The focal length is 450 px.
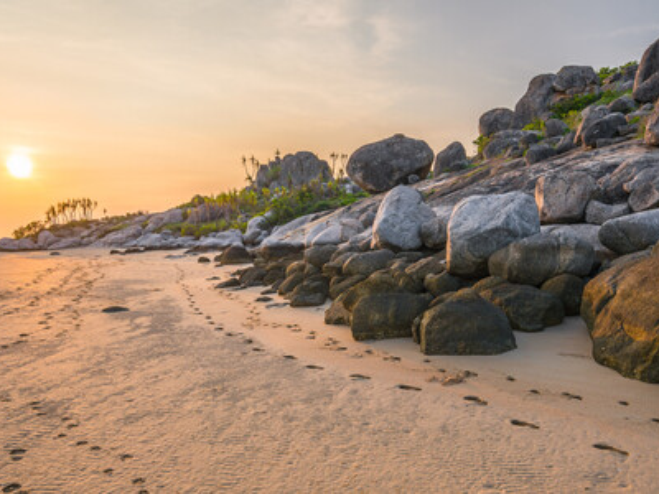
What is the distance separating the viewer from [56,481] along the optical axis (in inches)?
141

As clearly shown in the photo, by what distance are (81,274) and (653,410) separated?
23700mm

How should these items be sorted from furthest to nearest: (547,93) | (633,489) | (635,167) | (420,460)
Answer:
(547,93) > (635,167) > (420,460) > (633,489)

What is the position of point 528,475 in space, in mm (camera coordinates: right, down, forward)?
(1436, 1640, 3109)

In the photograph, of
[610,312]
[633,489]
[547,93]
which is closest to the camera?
[633,489]

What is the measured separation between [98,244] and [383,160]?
55.5 meters

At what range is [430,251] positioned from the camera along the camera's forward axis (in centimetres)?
1247

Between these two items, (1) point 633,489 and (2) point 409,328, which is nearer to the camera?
(1) point 633,489

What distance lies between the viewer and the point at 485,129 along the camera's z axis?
131 ft

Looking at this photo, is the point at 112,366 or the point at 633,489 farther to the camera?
the point at 112,366

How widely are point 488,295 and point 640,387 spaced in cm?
320

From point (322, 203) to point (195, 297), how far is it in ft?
92.4

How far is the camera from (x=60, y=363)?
6877 millimetres

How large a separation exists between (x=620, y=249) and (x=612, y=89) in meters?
28.9

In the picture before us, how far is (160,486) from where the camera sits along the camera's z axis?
11.0 feet

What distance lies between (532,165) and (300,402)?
1694cm

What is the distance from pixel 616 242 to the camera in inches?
329

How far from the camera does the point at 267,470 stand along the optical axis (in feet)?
11.3

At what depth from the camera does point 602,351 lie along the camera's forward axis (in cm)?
530

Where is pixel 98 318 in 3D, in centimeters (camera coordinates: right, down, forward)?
(-487, 154, 1039)

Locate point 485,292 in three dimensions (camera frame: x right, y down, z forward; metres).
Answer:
(2.78, 0.80, 7.74)

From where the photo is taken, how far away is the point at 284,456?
3.64 metres

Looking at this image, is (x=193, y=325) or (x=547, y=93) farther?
(x=547, y=93)
